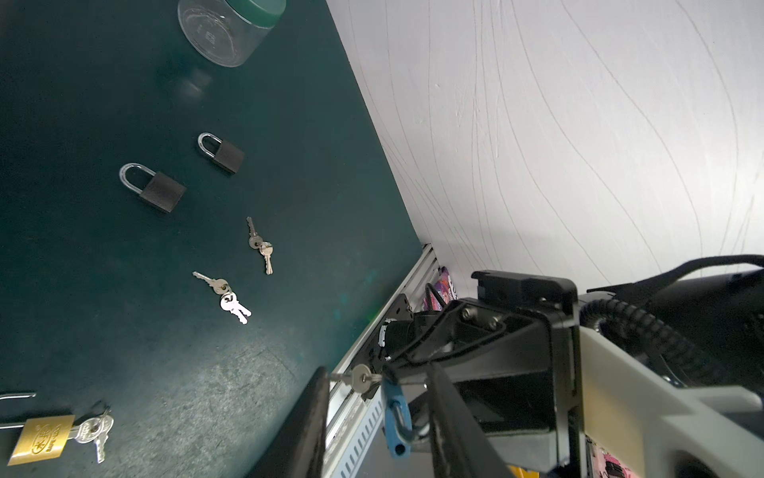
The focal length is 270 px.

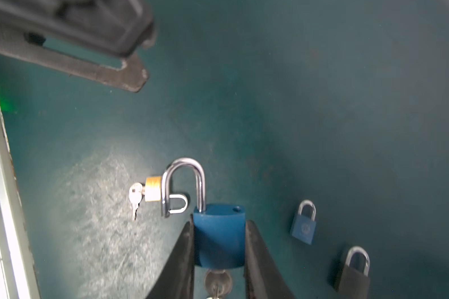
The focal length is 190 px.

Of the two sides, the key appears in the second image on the left.
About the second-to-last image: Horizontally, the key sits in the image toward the left.
